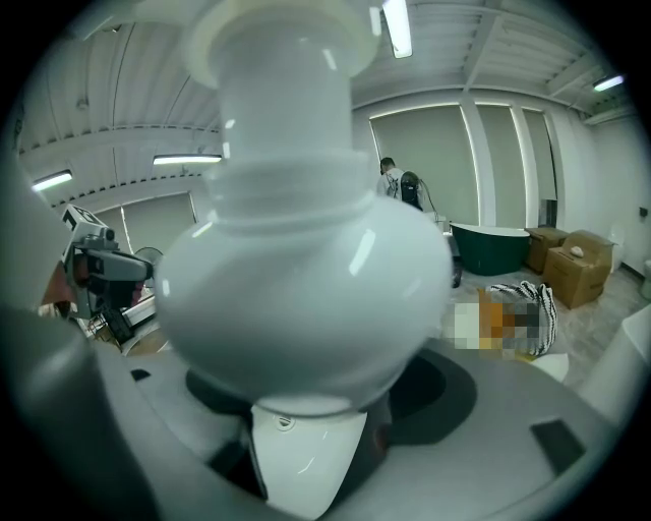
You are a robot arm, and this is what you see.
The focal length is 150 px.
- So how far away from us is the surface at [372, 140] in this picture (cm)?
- Relative to the camera, the surface at [372, 140] sits at a depth of 203 centimetres.
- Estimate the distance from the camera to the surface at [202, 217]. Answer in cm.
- Relative to the camera, the surface at [202, 217] sits at a depth of 331 centimetres.
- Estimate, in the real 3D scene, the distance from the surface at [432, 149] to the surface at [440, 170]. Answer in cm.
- The Euclidean distance from the surface at [432, 149] to the surface at [440, 170] measures 36 centimetres.
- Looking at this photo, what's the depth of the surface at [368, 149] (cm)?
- Seen from the camera, the surface at [368, 149] lies at a depth of 210 centimetres.
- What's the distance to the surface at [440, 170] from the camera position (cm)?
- Measured from the camera, the surface at [440, 170] is 183 centimetres away.
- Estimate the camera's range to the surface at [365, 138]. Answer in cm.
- The surface at [365, 138] is at a depth of 206 centimetres.
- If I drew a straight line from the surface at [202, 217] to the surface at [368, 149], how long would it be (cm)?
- The segment joining the surface at [202, 217] and the surface at [368, 149] has a length of 411 centimetres.
